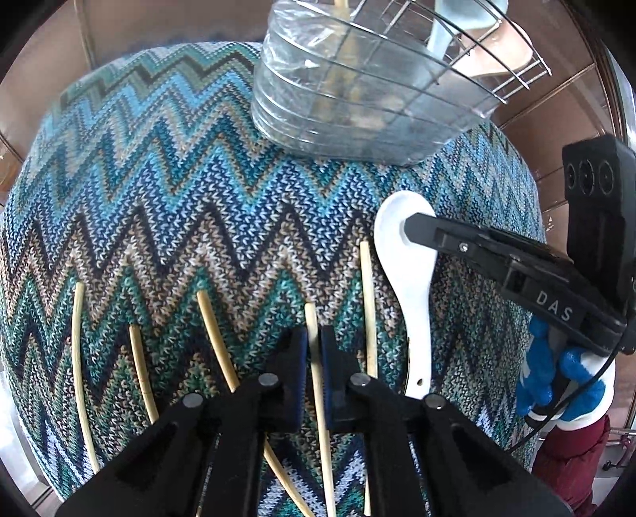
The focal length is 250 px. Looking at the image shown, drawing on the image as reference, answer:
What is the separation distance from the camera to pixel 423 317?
0.452ft

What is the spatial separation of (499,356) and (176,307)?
252 millimetres

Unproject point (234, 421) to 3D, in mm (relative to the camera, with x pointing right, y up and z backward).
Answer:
(-23, -44, -57)

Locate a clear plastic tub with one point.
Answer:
(357, 103)

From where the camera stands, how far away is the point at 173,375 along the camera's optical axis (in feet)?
0.32

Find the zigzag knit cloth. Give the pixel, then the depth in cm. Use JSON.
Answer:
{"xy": [179, 191], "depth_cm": 11.4}

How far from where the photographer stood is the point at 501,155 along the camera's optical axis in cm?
22.1

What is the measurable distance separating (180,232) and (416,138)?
14.8 centimetres

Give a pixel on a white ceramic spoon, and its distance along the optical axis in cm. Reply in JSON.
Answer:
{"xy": [401, 278], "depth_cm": 13.9}

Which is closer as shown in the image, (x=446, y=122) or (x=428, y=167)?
(x=446, y=122)

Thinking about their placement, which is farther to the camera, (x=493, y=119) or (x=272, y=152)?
(x=493, y=119)

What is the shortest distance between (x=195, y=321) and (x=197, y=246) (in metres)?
0.04

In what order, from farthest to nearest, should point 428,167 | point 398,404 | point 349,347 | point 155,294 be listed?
point 428,167 > point 349,347 > point 155,294 > point 398,404

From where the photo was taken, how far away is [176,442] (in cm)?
4.6

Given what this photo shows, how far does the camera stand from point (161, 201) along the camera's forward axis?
110mm

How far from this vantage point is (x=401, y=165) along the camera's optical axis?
0.16 m

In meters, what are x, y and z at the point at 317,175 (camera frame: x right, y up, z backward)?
(0.001, 0.056, -0.141)

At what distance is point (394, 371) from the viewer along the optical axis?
133 mm

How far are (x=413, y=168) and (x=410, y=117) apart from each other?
0.226 feet

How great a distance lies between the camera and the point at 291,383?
7.8cm
